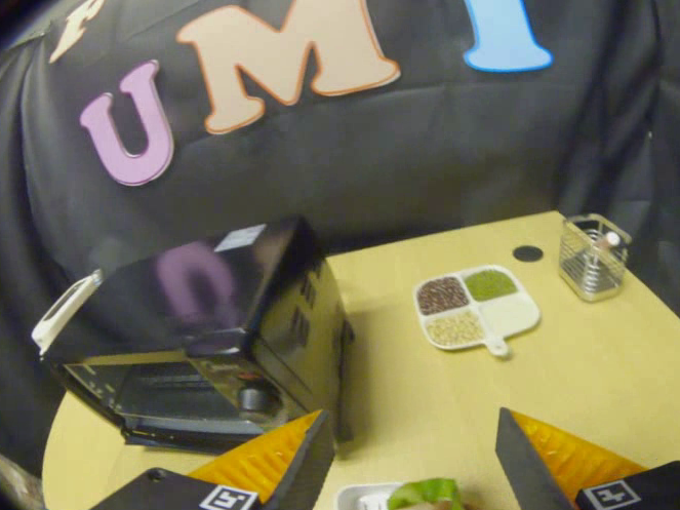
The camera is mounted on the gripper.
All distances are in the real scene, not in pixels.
Give an estimate of the distance between the point at <595, 396> and the point at <188, 405>.

48.8 cm

Which has more distance from the camera: the point at <595, 396> or the point at <268, 443>?

the point at <595, 396>

Give the depth of the point at <638, 145> relative to the camera.

50.2 cm

What's the camera depth reading for the point at <241, 487>?

7.4 cm

